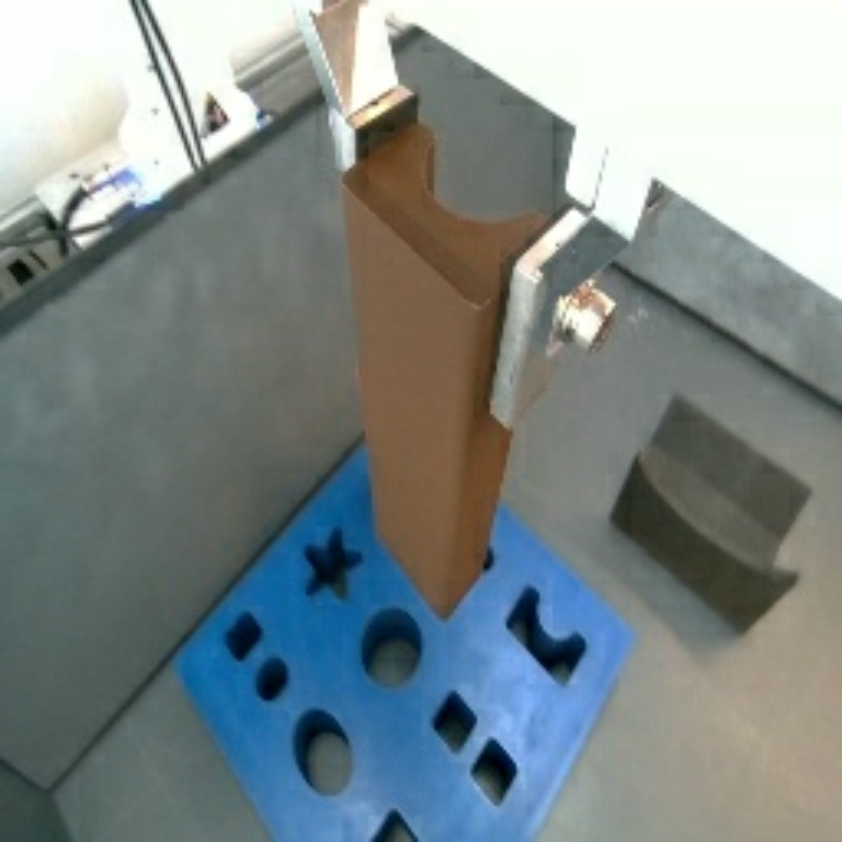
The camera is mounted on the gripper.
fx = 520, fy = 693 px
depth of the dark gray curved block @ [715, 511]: 0.445 m
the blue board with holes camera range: 0.342 m
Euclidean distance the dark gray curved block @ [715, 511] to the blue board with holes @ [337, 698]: 0.341 m
